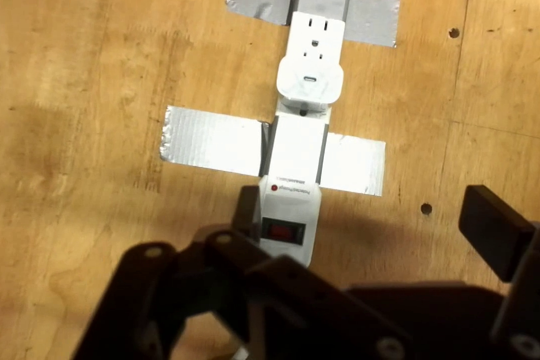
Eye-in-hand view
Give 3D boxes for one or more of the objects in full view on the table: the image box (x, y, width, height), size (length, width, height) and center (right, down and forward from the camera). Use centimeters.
1. white power strip: [277, 12, 68, 100]; [9.0, 4.3, 7.8]; [3.3, -9.0, 28.5] cm

